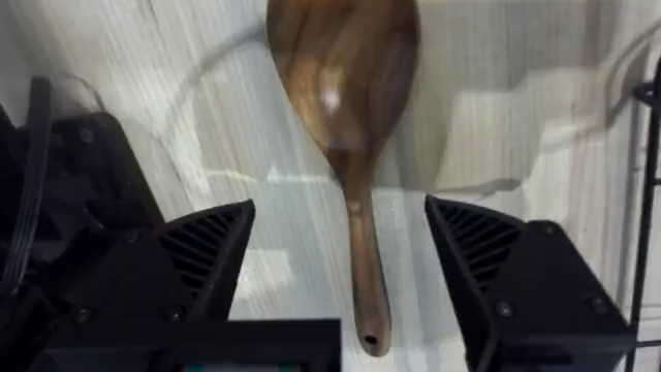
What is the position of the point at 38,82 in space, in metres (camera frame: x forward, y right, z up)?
(0.185, -0.146, 0.048)

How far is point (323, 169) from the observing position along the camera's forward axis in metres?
0.215

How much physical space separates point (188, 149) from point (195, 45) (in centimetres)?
5.9

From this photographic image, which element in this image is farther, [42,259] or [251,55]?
[42,259]

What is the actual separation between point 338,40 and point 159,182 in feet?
0.468

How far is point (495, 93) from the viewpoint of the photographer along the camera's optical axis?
0.607 feet

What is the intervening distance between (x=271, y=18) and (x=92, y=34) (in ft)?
0.337

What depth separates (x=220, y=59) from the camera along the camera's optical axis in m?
0.193

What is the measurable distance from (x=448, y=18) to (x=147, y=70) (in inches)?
6.10

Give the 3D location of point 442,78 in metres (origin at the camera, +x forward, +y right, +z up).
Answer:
(0.185, 0.052, 0.050)

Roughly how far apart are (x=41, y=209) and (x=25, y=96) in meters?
0.066

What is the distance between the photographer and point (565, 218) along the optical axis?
0.211 m

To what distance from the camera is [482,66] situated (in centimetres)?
18.0

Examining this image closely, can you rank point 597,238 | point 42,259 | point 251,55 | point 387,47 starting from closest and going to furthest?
1. point 387,47
2. point 251,55
3. point 597,238
4. point 42,259

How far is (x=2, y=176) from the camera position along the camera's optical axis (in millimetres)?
219

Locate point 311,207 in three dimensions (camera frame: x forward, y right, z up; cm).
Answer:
(22.7, -1.4, -1.6)

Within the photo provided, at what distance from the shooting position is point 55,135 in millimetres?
209

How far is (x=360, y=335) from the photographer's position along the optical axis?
25.1 centimetres

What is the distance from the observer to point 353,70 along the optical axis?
0.551ft

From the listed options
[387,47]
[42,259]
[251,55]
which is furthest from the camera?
[42,259]

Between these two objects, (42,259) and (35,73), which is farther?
(42,259)

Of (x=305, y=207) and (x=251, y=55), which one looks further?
(x=305, y=207)

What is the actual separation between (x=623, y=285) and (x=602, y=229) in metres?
0.045
